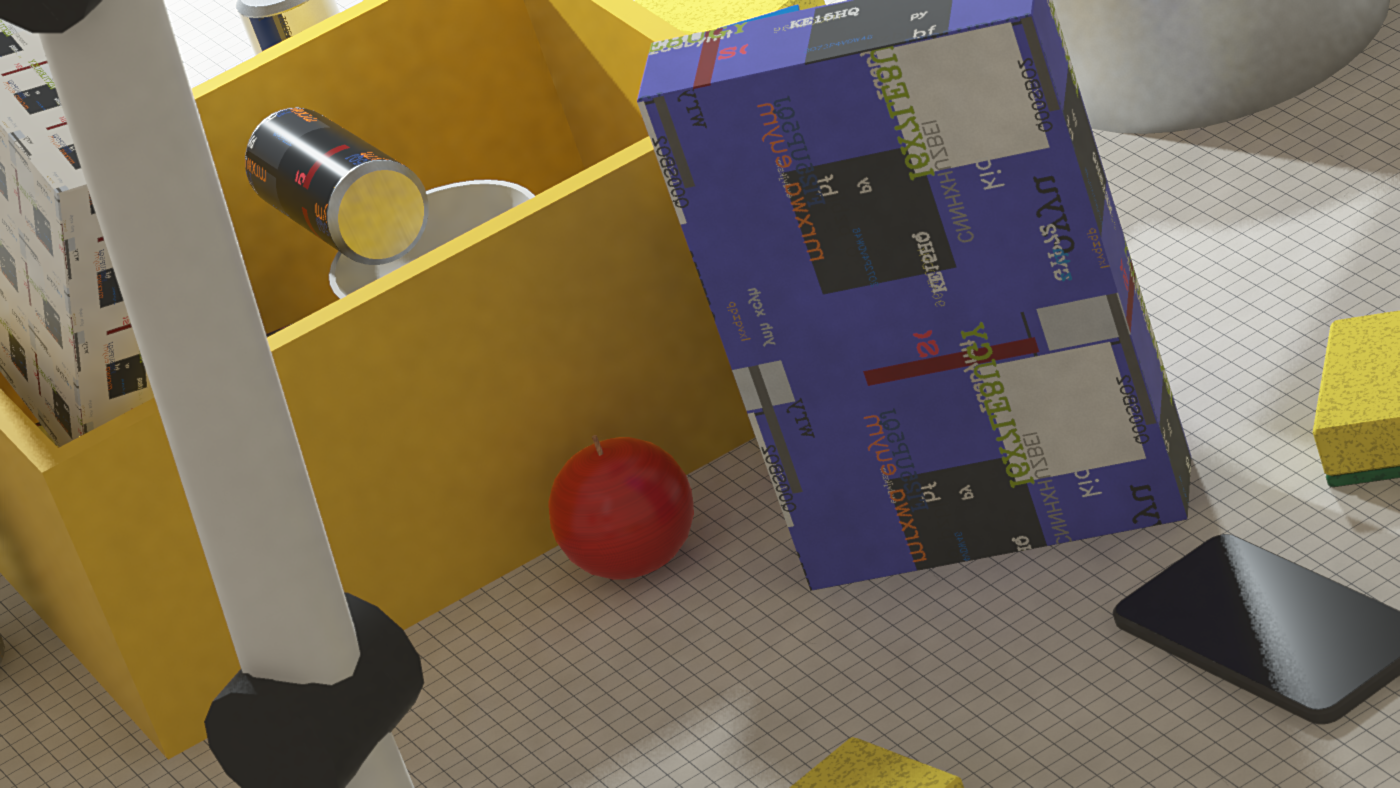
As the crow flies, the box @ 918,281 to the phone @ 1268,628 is 22cm.
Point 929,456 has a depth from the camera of 242cm.
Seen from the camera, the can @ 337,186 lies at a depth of 256cm.
